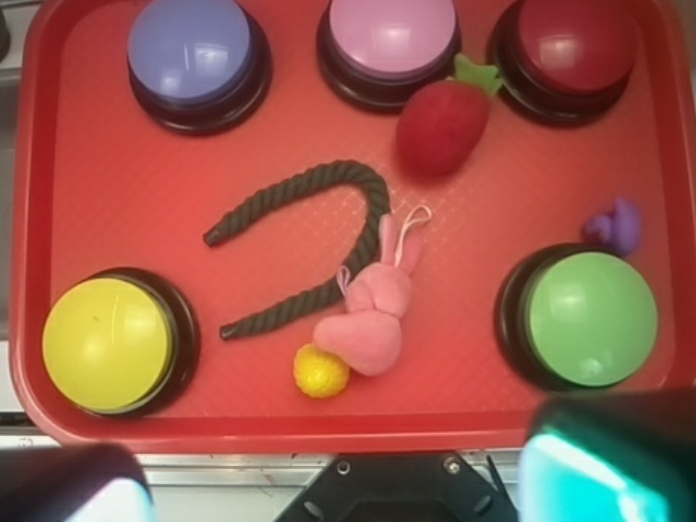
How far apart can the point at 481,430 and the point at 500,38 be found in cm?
23.0

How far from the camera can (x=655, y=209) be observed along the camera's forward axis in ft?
1.008

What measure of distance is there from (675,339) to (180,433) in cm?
30.0

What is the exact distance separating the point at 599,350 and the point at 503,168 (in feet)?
0.399

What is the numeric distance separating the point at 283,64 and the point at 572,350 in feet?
0.781

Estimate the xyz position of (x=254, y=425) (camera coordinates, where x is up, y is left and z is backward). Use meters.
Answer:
(-0.093, 0.053, -0.277)

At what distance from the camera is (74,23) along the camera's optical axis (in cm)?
31.5

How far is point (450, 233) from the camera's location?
0.301 metres

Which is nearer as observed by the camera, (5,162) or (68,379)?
(68,379)

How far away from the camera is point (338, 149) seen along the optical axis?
1.010ft

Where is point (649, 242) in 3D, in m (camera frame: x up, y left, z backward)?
(0.012, -0.187, -0.304)

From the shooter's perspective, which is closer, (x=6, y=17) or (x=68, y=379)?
(x=68, y=379)

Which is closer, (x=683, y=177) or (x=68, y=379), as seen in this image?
(x=68, y=379)

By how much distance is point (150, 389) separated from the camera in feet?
0.852

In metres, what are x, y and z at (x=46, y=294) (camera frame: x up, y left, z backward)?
(-0.019, 0.179, -0.288)

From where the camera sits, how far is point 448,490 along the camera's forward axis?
268 mm

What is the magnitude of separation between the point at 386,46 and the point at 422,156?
6.4 centimetres

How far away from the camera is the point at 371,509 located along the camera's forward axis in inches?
10.04

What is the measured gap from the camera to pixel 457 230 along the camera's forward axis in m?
0.301

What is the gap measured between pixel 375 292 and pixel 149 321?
120 mm

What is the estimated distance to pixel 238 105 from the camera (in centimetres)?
29.7
